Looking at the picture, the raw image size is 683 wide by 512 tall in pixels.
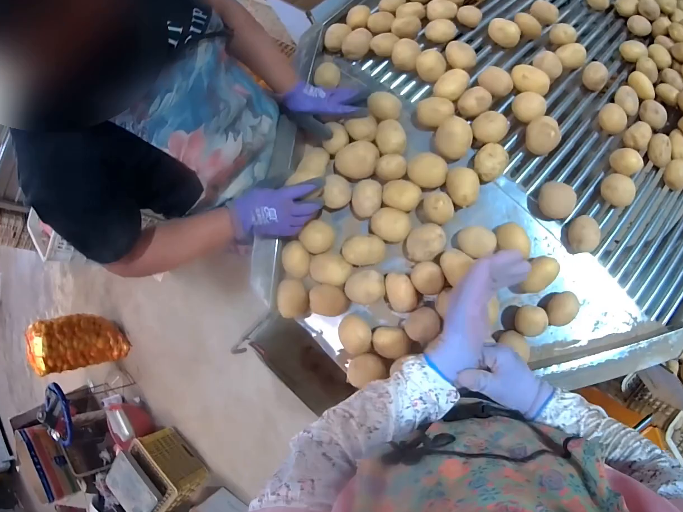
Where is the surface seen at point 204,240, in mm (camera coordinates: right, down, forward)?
(-224, -26, 530)

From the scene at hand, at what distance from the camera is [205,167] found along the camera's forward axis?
0.447 m

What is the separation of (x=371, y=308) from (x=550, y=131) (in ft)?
1.465

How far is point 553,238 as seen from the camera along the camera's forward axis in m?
0.512

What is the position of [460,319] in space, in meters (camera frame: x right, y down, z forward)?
(0.129, 0.069, 0.355)

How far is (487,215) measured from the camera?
0.552 meters

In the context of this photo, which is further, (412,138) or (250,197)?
(412,138)

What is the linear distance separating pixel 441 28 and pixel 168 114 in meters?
0.540

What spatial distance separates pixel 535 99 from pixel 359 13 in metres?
0.421

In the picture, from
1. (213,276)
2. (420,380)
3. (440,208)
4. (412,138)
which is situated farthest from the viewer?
(213,276)

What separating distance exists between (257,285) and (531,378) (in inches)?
18.89

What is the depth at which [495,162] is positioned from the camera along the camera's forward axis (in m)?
0.507

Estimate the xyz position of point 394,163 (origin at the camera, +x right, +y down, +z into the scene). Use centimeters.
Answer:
(8.5, -15.4, 54.9)

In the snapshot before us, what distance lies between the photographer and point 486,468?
233 mm

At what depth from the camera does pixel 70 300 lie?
194.3cm

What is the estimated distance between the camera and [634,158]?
41.0 cm

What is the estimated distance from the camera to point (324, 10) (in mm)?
642

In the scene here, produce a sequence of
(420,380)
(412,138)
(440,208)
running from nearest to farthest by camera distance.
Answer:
(420,380), (440,208), (412,138)

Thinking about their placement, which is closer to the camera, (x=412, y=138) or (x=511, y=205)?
(x=511, y=205)

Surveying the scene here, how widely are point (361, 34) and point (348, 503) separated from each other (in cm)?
76.4

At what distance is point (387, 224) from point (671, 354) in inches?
22.49

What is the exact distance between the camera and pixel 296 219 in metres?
0.543

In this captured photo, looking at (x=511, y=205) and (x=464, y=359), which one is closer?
(x=464, y=359)
